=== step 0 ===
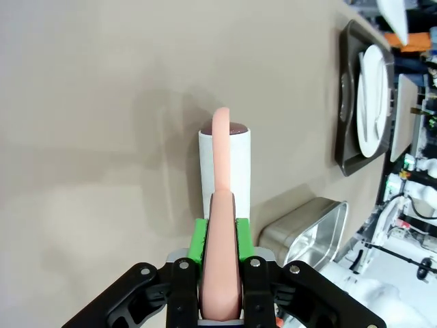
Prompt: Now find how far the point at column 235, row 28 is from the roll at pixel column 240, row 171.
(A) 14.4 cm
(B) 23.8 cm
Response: (A) 14.4 cm

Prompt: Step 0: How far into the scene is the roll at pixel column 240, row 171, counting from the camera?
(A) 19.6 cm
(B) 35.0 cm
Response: (A) 19.6 cm

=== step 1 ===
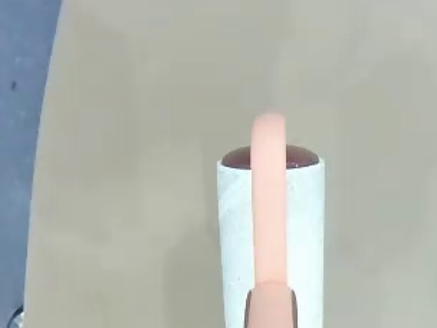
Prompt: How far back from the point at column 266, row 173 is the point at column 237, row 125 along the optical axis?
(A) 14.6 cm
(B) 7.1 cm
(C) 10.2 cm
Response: (A) 14.6 cm

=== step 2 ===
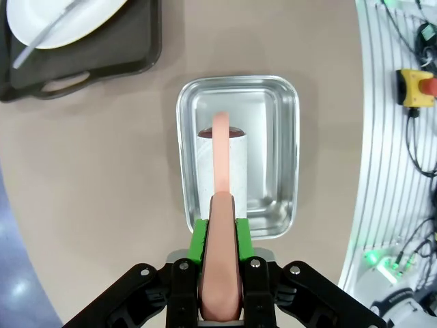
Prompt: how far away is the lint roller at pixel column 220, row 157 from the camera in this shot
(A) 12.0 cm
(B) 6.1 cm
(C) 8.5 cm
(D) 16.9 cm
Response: (D) 16.9 cm

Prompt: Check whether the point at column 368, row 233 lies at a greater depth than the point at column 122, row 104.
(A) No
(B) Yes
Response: (B) Yes

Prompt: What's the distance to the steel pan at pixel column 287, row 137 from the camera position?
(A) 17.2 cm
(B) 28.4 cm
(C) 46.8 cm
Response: (B) 28.4 cm

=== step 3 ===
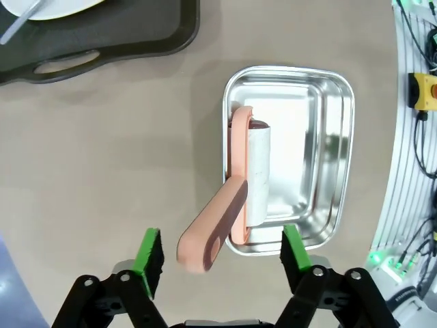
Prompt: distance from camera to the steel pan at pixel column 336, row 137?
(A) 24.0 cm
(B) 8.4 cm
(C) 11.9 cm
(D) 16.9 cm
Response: (A) 24.0 cm

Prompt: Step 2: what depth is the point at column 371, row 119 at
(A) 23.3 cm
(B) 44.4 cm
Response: (B) 44.4 cm

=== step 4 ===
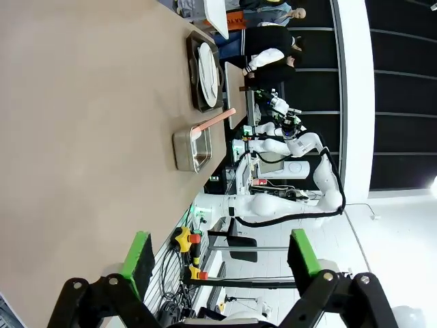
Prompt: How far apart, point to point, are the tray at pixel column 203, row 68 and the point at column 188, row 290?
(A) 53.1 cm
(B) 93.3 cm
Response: (B) 93.3 cm

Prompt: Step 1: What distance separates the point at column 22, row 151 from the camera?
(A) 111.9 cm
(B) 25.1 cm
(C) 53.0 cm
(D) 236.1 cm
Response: (A) 111.9 cm

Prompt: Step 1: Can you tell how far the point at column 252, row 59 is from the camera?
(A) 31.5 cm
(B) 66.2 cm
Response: (A) 31.5 cm

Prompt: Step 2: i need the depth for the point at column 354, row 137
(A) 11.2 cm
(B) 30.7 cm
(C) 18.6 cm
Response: (B) 30.7 cm

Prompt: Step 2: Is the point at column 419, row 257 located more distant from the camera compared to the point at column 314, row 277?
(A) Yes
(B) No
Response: (A) Yes

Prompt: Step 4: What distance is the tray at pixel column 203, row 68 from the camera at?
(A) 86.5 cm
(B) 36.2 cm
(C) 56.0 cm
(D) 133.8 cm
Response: (A) 86.5 cm

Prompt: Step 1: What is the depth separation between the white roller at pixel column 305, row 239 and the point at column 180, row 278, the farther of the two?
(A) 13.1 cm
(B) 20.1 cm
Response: (A) 13.1 cm

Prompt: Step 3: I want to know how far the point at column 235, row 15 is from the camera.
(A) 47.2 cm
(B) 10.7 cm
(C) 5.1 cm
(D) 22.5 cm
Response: (D) 22.5 cm

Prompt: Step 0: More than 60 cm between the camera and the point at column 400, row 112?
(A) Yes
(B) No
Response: (A) Yes

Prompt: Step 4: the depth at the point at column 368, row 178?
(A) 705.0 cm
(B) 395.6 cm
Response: (B) 395.6 cm

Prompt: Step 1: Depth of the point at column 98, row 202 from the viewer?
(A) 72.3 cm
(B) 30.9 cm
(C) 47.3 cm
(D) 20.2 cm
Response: (B) 30.9 cm

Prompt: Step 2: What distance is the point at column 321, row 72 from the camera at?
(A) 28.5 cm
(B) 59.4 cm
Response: (A) 28.5 cm

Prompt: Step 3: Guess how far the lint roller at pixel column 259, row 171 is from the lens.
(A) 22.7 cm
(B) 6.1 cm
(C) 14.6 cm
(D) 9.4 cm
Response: (A) 22.7 cm

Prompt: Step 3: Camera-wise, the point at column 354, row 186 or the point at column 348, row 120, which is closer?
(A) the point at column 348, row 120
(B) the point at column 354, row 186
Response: (A) the point at column 348, row 120

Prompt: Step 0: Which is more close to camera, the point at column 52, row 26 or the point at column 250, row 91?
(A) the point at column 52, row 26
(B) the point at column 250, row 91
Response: (A) the point at column 52, row 26

